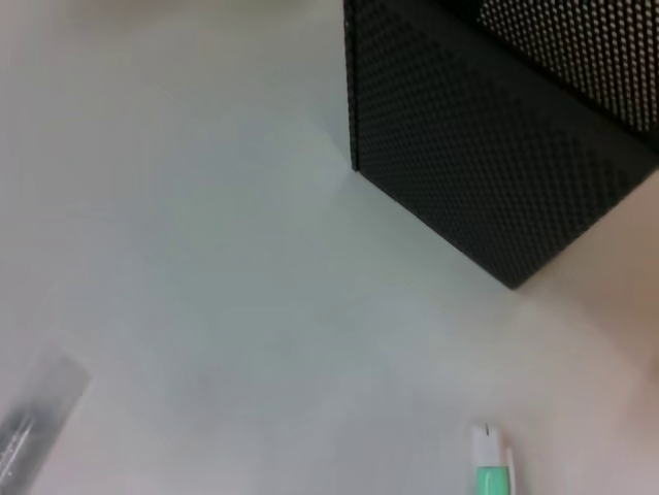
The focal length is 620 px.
**Distance of point (126, 186) from the lens? (in millimeters)**
about 227 mm

**Less than 500 mm between the lens and point (194, 248)? (Y/N)**
Y

**distance from camera to point (97, 413)? (in millimeters)**
about 204 mm

**How far away does point (465, 273) sit from the point where this was shot? (in millimeters)**
about 211 mm

**What's the depth to point (629, 72)? (in millimeters)**
about 196 mm

**I'd like the distance from the camera to point (506, 122). (in millimeters)**
about 128 mm

**Looking at this photo, what's the depth of point (375, 326)? (in millimeters)**
about 207 mm

